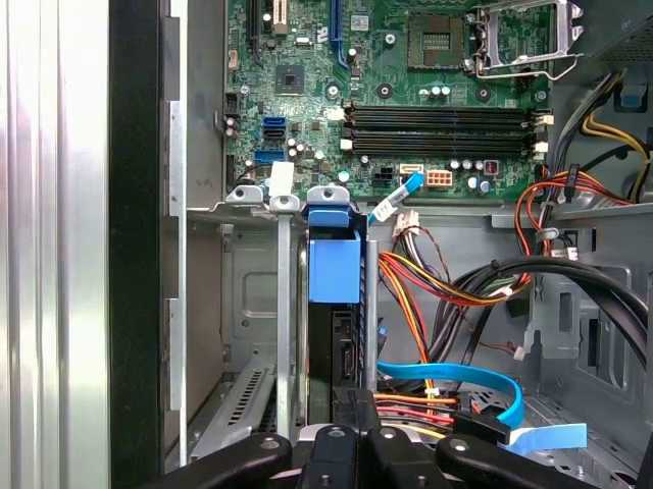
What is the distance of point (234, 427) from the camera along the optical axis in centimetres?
21.0

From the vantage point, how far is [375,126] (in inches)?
11.81

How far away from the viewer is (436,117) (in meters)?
0.30

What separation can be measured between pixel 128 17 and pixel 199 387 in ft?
0.63

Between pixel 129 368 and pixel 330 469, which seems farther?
pixel 129 368

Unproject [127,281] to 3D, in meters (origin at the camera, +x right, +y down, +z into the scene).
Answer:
(-0.075, 0.012, 0.150)

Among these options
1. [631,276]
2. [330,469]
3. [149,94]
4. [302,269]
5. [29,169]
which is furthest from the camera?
[29,169]

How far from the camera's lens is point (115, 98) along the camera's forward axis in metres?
0.15

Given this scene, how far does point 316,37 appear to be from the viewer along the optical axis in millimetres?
304

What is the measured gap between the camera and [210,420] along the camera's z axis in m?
0.23

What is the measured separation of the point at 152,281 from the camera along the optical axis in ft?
0.49

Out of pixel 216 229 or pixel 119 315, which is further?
pixel 216 229

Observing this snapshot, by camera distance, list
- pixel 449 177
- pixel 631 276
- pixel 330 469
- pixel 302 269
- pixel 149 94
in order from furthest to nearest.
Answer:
pixel 449 177
pixel 631 276
pixel 302 269
pixel 149 94
pixel 330 469

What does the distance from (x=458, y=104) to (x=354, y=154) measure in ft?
0.29

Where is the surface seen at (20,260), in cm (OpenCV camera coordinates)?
(-24.8, 0.8, 32.4)

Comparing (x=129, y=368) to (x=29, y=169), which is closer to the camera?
(x=129, y=368)

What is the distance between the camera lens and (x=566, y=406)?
0.28 m

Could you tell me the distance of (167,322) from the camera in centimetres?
15.6

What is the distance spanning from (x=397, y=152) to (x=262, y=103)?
10.7cm

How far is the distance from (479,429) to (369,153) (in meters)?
0.22

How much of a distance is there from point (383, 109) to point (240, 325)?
20.0 cm

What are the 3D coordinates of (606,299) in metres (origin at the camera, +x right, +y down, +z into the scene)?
(0.152, 0.027, 0.217)

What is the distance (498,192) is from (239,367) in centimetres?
24.5
